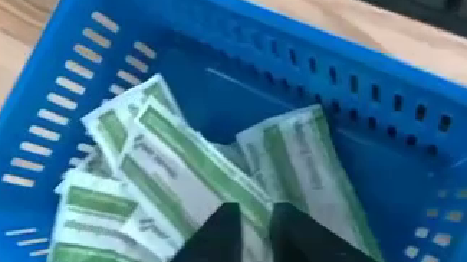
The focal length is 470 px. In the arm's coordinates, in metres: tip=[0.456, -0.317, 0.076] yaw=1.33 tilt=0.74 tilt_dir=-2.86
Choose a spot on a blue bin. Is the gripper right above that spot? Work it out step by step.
Blue bin: pixel (230, 108)
Going straight down, the gripper lands at: (325, 237)
Offset right in the picture ≈ -0.035 m
Offset up in the picture ≈ 0.053 m
Picture right, in the arm's axes = (cos(yaw), sin(yaw)) = (cos(1.33), sin(1.33)) = (0.238, 0.971)
Picture up, in the arm's axes = (-sin(yaw), cos(yaw)) = (-0.971, 0.238)
Move = offset right × picture right + offset up × picture up = -0.035 × (0.238, 0.971) + 0.053 × (-0.971, 0.238) = (-0.060, -0.021) m
New position = tip + move = (0.456, -0.317) + (-0.060, -0.021) = (0.396, -0.338) m
Distance to move = √((-0.060)² + (-0.021)²) = 0.064 m
Lined up (within 0.02 m)? 0.064 ≥ 0.02, so no
